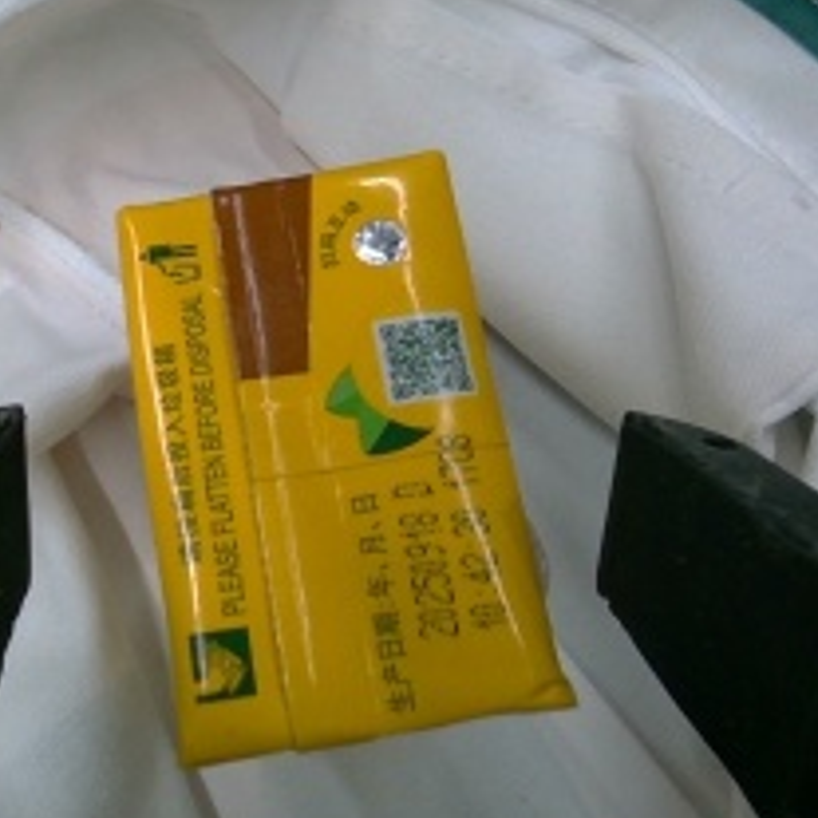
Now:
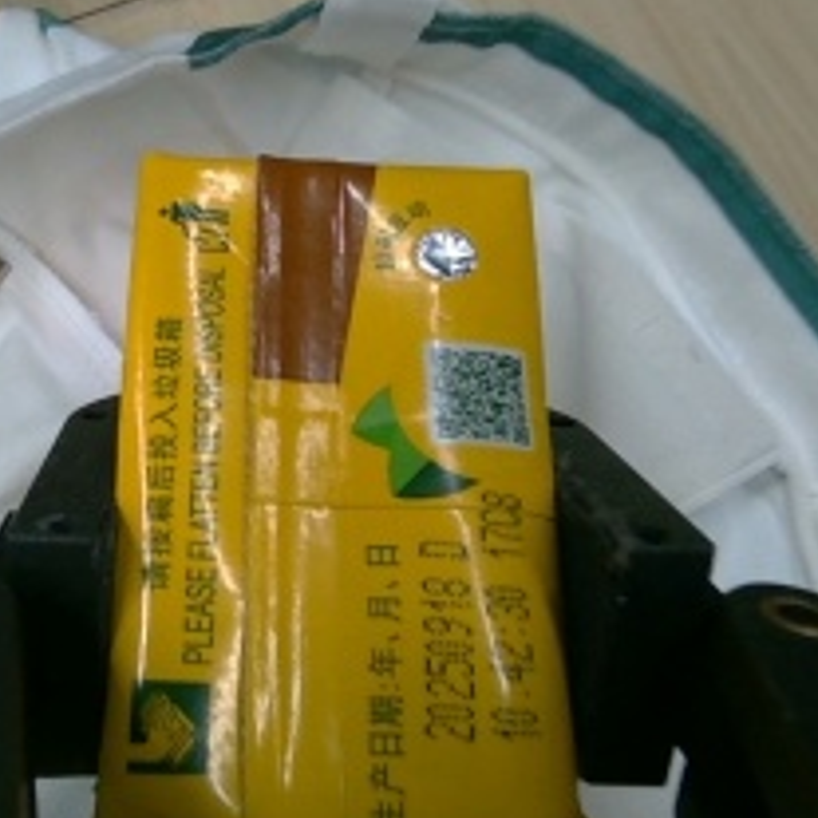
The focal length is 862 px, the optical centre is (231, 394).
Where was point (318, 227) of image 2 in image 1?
moved
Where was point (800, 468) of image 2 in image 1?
out of view
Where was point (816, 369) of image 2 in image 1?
out of view
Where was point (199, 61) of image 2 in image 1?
out of view
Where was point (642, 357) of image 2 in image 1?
[736, 218]
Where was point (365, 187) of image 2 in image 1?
moved
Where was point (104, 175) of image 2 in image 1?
[94, 122]
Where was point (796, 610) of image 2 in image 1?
on the gripper
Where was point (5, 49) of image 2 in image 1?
out of view
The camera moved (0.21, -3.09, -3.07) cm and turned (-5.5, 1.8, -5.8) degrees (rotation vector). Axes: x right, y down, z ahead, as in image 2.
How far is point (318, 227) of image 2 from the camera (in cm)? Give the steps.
Match in image 1: it moved, so can't triangulate
Depth ≈ 8.7 cm
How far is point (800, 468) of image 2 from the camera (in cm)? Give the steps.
Match in image 1: out of view, so can't triangulate
Depth ≈ 18.9 cm
